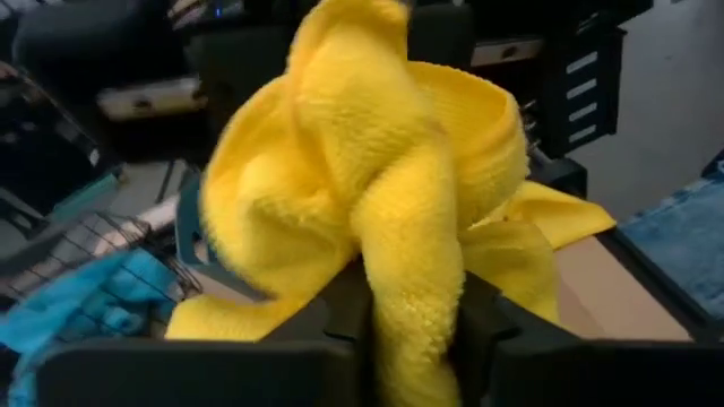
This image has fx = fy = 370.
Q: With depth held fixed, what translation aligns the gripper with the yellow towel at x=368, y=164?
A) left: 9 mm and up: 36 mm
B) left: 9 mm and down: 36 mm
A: A)
